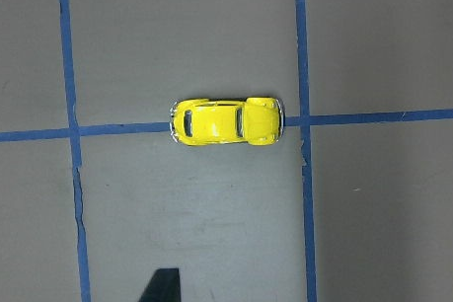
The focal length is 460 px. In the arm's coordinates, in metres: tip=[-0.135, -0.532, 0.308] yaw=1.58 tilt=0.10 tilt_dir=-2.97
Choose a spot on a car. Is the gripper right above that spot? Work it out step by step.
Car: at (253, 120)
Spot straight below the gripper: (300, 165)
Error right in the image ~ -0.046 m
Error up in the image ~ 0.047 m
Image right, in the arm's axes = (cos(yaw), sin(yaw)) = (cos(1.58), sin(1.58)) = (-0.009, 1.000)
Image up, in the arm's axes = (-sin(yaw), cos(yaw)) = (-1.000, -0.009)
Move = error right * image right + error up * image up = -0.046 * (-0.009, 1.000) + 0.047 * (-1.000, -0.009) = (-0.047, -0.046) m
Target = tip + move = (-0.135, -0.532) + (-0.047, -0.046) = (-0.182, -0.578) m
Length of the move = sqrt((-0.047)**2 + (-0.046)**2) = 0.066 m
Lined up (within 0.02 m)? 0.066 >= 0.02, so no
